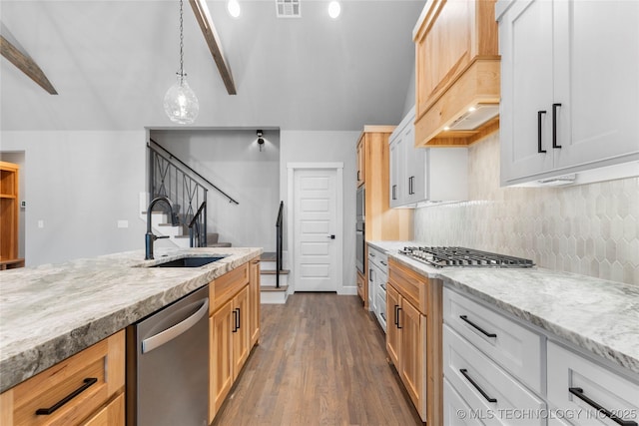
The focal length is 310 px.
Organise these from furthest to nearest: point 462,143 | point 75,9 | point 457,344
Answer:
point 75,9 → point 462,143 → point 457,344

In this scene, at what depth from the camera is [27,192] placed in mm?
5227

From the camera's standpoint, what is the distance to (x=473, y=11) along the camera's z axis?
5.20 feet

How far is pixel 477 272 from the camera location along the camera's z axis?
1542 mm

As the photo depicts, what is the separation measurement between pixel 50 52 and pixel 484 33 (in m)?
5.59

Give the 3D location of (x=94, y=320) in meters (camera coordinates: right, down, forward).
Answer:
(-0.59, 0.28, 0.82)

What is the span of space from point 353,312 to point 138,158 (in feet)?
14.2

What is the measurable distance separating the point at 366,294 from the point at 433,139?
2.35 metres

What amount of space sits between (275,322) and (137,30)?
425 centimetres

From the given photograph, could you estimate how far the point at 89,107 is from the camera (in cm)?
497

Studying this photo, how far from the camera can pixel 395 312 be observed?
2.34m

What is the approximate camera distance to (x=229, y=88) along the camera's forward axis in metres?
4.66

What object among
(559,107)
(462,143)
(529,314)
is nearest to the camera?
(529,314)

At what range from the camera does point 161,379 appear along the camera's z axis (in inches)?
45.2

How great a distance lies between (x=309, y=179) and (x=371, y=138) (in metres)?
1.44

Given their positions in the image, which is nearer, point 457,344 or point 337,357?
point 457,344

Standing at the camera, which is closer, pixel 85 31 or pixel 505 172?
pixel 505 172

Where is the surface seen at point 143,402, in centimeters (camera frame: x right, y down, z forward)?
(-58, 62, 103)

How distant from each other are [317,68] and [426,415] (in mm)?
4322

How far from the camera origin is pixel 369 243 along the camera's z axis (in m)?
3.85

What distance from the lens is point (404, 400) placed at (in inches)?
82.4

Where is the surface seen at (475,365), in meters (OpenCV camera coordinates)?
(0.62, 0.61, 1.25)

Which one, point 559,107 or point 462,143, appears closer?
point 559,107
